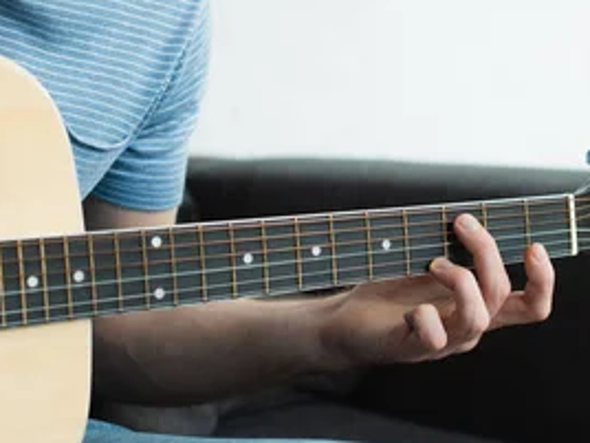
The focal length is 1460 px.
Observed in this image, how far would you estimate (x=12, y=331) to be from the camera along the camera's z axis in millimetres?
1047

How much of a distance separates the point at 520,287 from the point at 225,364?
21.5 inches

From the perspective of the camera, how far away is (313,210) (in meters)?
1.82

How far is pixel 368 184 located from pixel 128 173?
543mm

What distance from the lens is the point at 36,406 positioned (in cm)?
106

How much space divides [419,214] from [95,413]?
0.58 meters

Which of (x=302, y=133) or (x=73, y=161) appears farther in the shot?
(x=302, y=133)

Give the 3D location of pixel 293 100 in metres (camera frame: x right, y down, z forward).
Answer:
(0.00, -0.18, 2.20)

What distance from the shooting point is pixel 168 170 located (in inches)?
52.6

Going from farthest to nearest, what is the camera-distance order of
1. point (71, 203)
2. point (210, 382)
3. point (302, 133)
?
point (302, 133), point (210, 382), point (71, 203)

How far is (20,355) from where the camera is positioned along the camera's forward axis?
41.4 inches

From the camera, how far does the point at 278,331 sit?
48.9 inches

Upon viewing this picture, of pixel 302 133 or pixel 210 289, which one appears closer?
pixel 210 289

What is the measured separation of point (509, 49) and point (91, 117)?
1.19m

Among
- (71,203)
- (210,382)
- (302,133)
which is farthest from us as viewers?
(302,133)

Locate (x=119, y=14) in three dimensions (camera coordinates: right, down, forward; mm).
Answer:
(-148, -175, 1227)

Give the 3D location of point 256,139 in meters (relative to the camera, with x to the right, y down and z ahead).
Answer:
(-0.06, -0.12, 2.20)

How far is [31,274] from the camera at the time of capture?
1046 mm

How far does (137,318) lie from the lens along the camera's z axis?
4.22 ft

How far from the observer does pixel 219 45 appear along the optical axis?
7.10 ft

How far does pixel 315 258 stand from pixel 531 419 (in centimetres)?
64

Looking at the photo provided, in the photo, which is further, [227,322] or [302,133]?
[302,133]

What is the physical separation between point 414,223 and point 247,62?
1021 mm
